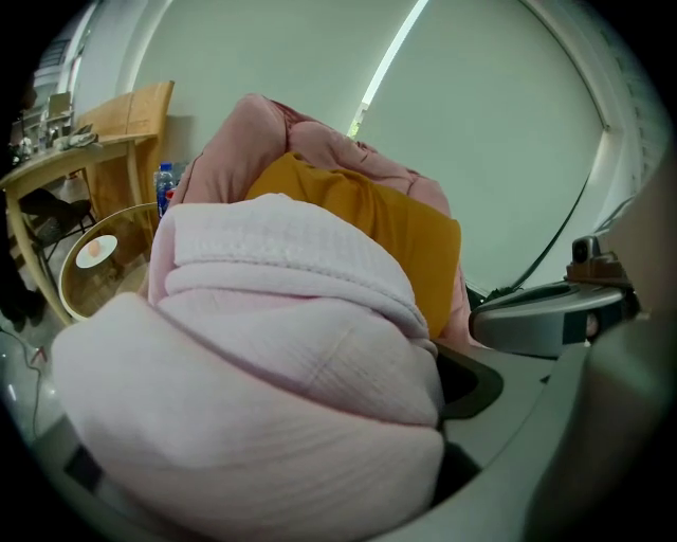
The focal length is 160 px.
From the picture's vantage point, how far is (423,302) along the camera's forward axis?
10.64 inches

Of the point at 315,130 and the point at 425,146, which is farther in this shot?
the point at 425,146

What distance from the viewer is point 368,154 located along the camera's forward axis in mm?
360

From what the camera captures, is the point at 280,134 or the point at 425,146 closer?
the point at 280,134

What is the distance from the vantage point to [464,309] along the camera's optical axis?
14.03 inches

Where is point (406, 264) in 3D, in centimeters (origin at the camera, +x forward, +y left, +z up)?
(25.3, -11.0, 0.8)

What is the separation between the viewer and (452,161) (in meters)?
0.566

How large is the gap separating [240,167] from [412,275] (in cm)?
32.7

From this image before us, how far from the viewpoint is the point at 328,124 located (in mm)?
580

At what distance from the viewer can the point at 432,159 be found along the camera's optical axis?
57.9cm

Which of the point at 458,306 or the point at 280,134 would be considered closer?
the point at 280,134

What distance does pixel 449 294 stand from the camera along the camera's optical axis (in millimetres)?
301

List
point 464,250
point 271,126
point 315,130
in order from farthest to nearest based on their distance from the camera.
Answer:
point 464,250, point 315,130, point 271,126

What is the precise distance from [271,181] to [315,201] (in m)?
0.071

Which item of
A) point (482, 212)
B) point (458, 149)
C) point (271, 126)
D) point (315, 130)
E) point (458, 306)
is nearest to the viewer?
point (271, 126)

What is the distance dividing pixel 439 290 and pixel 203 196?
1.388ft

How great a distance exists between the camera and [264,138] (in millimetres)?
223

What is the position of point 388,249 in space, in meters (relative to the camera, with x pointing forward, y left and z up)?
(0.243, -0.076, 0.030)

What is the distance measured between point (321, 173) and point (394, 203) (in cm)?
13.1

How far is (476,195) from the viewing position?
634 mm

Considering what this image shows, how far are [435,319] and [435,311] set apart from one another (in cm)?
1.6

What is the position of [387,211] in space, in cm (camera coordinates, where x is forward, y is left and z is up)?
(24.7, -7.7, 9.4)

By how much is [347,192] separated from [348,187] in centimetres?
1.1
